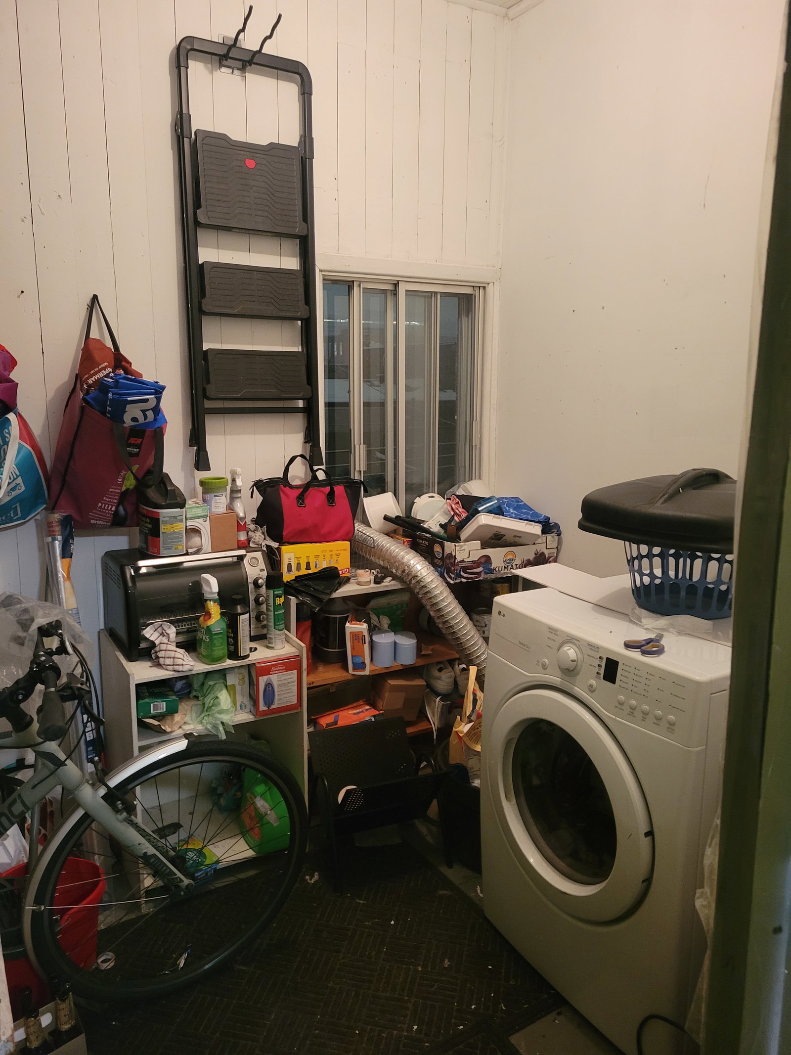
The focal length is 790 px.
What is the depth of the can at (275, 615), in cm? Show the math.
Endpoints: (274, 572), (276, 649)
Real size ≈ 24.2 cm
Size in the image = √((276 − 274)² + (649 − 572)²) = 77 px
Depth = focal length × real size ÷ size in the image = 790 × 24.2 ÷ 77 = 248.3 cm
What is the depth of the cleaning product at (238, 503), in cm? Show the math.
Endpoints: (232, 468), (241, 548)
Real size ≈ 27.2 cm
Size in the image = √((241 − 232)² + (548 − 468)²) = 81 px
Depth = focal length × real size ÷ size in the image = 790 × 27.2 ÷ 81 = 265.3 cm
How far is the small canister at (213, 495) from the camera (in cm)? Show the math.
Endpoints: (213, 476), (213, 513)
Real size ≈ 12.1 cm
Size in the image = 513 − 476 = 37 px
Depth = focal length × real size ÷ size in the image = 790 × 12.1 ÷ 37 = 258.4 cm
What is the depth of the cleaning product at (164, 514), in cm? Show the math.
Endpoints: (163, 473), (165, 556)
Real size ≈ 26.5 cm
Size in the image = √((165 − 163)² + (556 − 473)²) = 83 px
Depth = focal length × real size ÷ size in the image = 790 × 26.5 ÷ 83 = 252.2 cm
